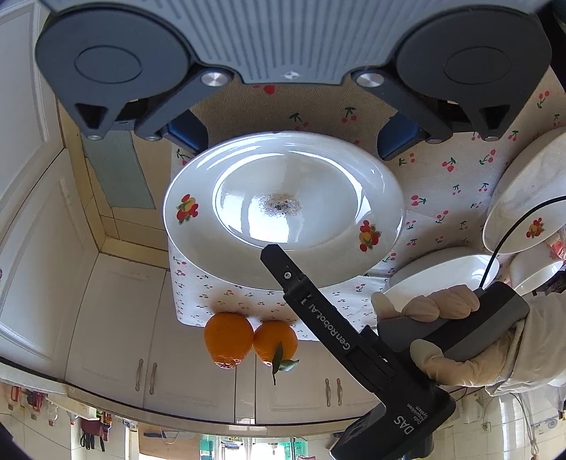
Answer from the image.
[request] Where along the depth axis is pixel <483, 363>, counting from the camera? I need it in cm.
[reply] approx. 11 centimeters
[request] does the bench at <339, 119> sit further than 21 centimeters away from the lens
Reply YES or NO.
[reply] NO
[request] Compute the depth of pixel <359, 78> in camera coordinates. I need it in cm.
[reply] approx. 6 centimeters
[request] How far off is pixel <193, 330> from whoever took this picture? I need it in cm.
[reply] approx. 101 centimeters
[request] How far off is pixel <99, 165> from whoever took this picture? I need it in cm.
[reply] approx. 78 centimeters
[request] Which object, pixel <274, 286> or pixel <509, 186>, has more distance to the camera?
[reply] pixel <274, 286>
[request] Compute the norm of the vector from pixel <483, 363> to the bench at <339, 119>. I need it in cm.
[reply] approx. 18 centimeters
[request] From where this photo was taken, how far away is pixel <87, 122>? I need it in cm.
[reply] approx. 7 centimeters
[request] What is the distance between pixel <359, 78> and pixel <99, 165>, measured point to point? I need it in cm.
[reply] approx. 105 centimeters
